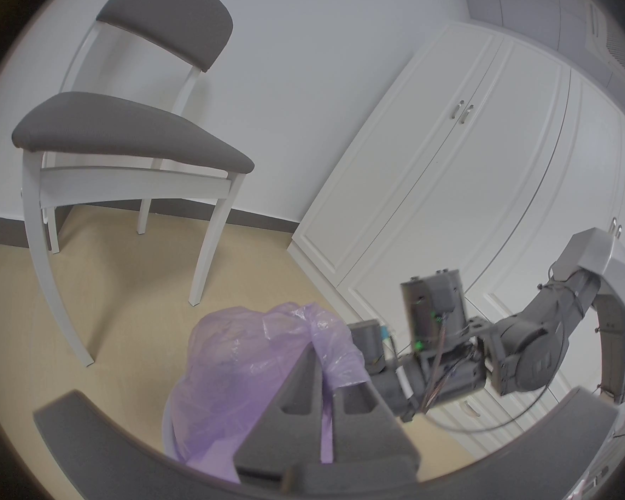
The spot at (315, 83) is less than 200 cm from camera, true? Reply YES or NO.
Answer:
YES
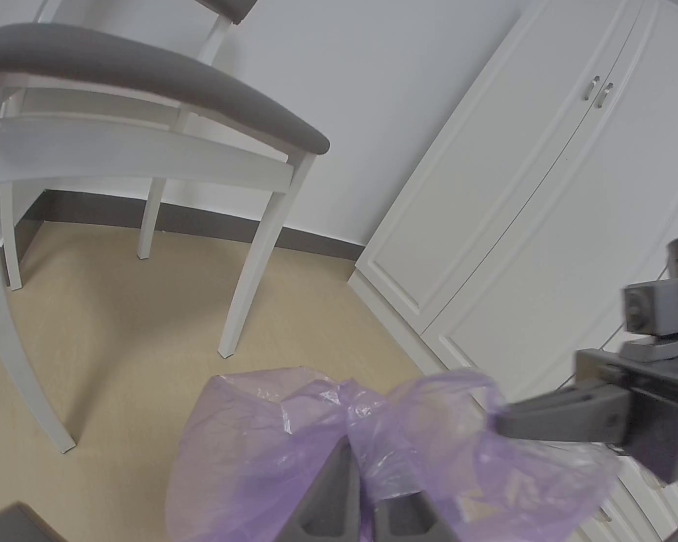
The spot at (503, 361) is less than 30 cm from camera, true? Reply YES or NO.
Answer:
NO
